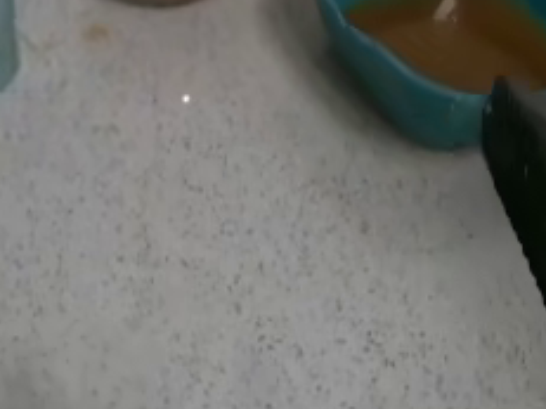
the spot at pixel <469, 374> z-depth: 17 in
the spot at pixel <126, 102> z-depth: 21 in
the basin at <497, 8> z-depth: 24 in
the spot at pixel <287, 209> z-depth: 19 in
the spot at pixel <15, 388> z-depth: 16 in
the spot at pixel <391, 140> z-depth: 21 in
